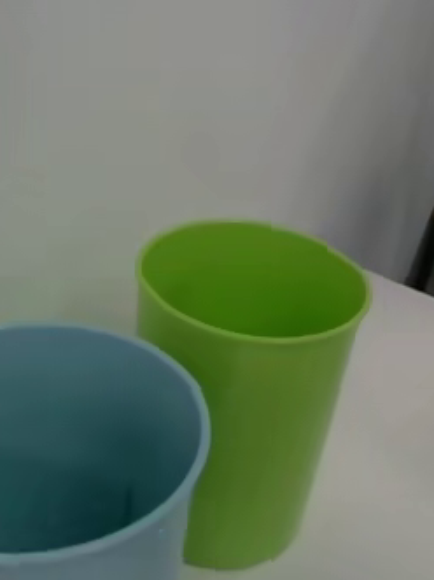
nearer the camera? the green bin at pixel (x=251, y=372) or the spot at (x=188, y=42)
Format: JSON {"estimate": "green bin at pixel (x=251, y=372)"}
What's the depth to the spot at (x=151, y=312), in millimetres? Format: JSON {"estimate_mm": 441}
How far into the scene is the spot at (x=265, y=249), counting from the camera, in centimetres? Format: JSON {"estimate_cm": 55.2}
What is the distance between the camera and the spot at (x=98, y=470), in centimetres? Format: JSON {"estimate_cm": 43.8}
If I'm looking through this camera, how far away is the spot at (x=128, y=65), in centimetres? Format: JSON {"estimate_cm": 54.9}
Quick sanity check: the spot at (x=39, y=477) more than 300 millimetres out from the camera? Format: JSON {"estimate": true}
